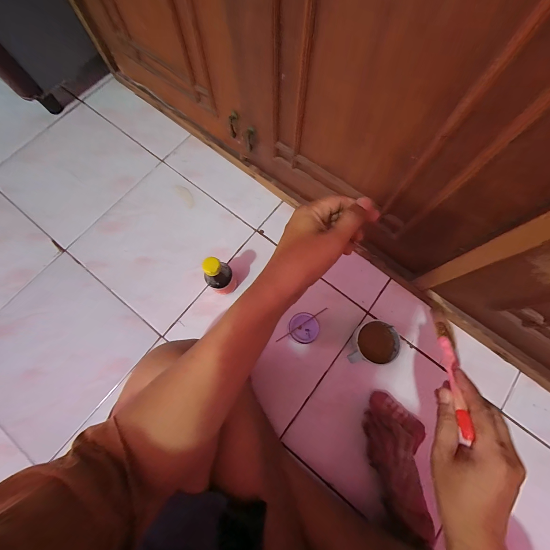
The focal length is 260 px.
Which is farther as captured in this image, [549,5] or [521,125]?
[521,125]

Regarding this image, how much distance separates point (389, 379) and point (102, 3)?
942 mm

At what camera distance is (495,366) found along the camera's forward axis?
1.716 feet

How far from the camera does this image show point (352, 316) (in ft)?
1.779

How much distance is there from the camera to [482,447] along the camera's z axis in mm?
249

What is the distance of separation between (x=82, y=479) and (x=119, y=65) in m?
0.873

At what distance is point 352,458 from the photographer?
0.484 m

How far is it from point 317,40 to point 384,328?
0.426 m

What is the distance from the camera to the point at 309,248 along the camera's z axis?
0.242 metres

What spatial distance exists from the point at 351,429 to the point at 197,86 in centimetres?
73.4

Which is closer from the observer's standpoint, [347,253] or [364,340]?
[347,253]

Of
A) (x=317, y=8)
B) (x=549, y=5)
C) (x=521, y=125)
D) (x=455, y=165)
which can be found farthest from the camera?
(x=455, y=165)

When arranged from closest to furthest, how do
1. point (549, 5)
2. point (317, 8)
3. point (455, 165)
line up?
point (549, 5), point (317, 8), point (455, 165)

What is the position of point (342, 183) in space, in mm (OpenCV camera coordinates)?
(122, -165, 466)

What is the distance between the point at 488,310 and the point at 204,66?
2.104 ft

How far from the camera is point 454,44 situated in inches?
8.74

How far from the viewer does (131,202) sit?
26.29 inches

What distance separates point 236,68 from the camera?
16.11 inches

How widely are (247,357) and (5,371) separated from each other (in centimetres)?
63.4

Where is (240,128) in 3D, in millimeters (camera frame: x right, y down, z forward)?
(-69, -294, 522)

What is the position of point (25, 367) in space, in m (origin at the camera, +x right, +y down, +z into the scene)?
(-0.543, 0.202, 0.565)

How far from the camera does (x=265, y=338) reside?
274 mm
